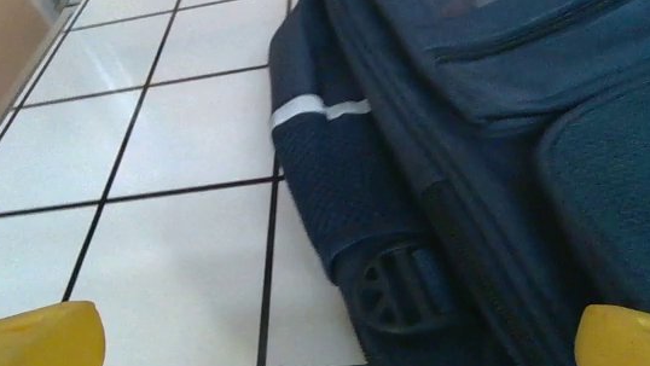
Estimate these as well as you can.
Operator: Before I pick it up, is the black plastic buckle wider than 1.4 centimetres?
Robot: yep
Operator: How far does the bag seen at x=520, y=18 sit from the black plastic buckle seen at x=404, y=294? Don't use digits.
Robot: twelve centimetres
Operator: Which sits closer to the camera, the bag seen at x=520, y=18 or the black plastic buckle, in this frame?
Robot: the black plastic buckle
